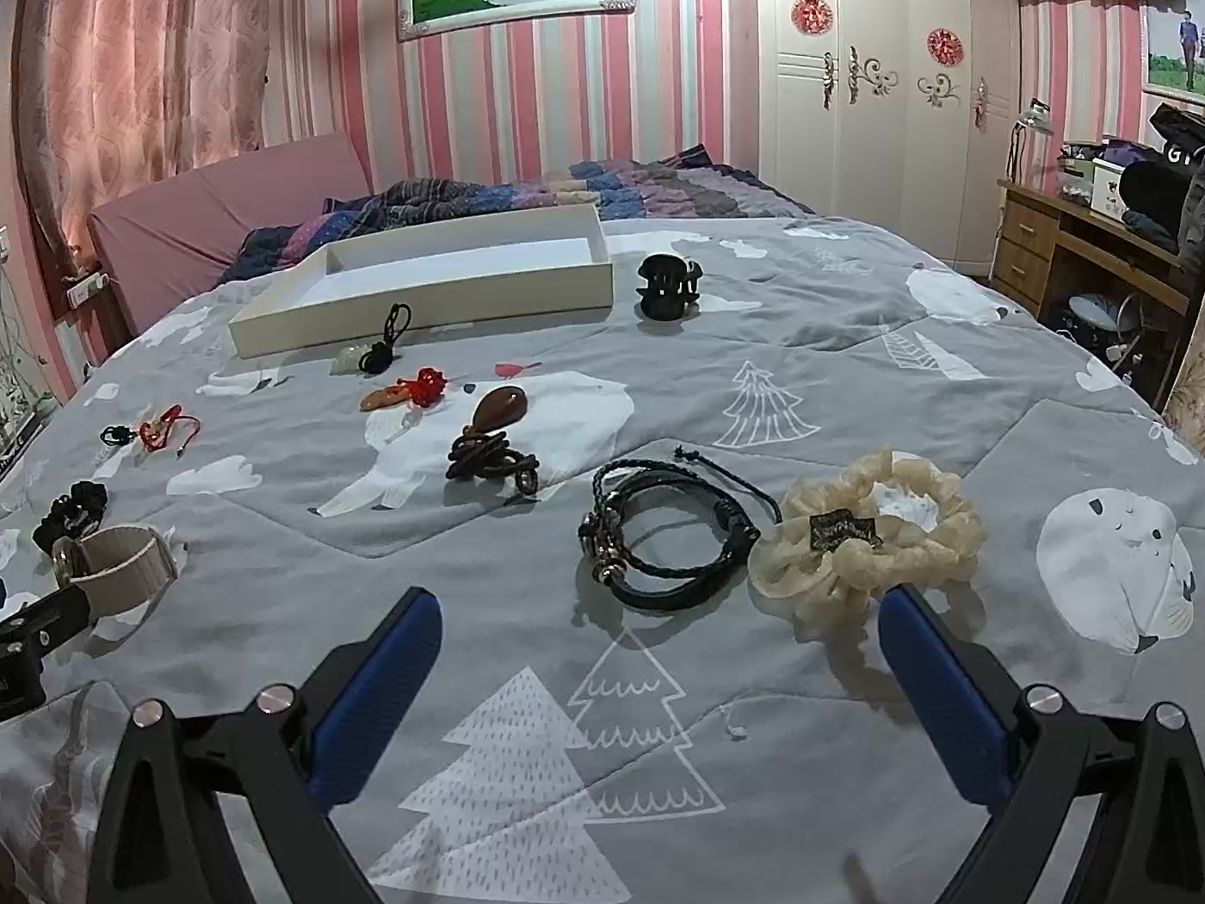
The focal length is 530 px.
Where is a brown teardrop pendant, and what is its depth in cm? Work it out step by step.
Pixel: (499, 408)
Opposite edges: (472, 420), (526, 397)
Apparent size = √((526 - 472)² + (420 - 397)²) = 59 px
Real size ≈ 3.0 cm
Depth = focal length × real size / apparent size = 530 × 3.0 / 59 = 26.9 cm
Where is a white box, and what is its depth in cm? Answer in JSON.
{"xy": [518, 276], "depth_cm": 35.8}
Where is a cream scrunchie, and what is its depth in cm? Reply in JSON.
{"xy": [829, 587], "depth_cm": 16.2}
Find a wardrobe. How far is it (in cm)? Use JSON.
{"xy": [872, 23], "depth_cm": 185.7}
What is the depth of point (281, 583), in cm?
16.8
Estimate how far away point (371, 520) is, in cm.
20.2
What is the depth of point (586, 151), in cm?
270.8
